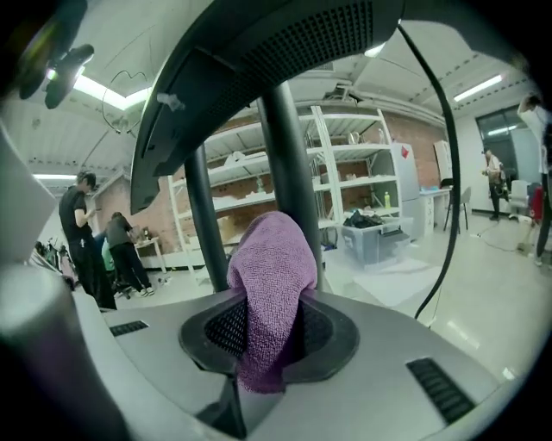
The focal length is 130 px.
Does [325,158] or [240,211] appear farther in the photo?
[240,211]

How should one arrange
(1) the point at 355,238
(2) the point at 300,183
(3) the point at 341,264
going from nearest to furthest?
(2) the point at 300,183 < (1) the point at 355,238 < (3) the point at 341,264

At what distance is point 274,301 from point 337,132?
2.36 meters

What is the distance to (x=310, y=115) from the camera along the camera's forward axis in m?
1.24

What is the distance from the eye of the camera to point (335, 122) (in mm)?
1379

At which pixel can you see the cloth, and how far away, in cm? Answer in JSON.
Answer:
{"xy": [272, 267], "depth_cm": 8.2}

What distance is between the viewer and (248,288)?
7.8 centimetres

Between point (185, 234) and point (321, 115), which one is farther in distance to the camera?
point (185, 234)

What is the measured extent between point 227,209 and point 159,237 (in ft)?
5.70

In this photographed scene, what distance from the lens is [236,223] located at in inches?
84.18

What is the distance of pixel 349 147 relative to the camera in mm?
1282

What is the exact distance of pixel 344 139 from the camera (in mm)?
1794

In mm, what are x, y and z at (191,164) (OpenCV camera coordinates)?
(-169, -121, 235)

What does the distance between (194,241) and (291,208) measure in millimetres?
1782

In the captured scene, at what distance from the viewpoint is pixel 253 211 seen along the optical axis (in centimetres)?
208.9

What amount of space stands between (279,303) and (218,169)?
1608 millimetres

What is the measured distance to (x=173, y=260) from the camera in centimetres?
227.9

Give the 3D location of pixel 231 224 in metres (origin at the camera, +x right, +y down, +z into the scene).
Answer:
(-0.517, 0.024, 1.589)
